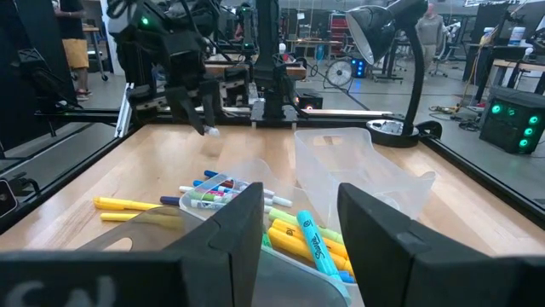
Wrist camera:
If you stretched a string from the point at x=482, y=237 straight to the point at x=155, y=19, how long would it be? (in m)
Around 0.555 metres.
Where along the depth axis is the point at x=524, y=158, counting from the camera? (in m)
Approximately 2.667 metres.
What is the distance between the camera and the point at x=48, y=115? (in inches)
About 31.3 inches.
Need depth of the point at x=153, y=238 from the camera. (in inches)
13.1 inches, roughly.
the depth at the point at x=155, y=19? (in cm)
Somewhere near 40.6 centimetres.
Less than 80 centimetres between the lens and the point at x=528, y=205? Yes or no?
yes
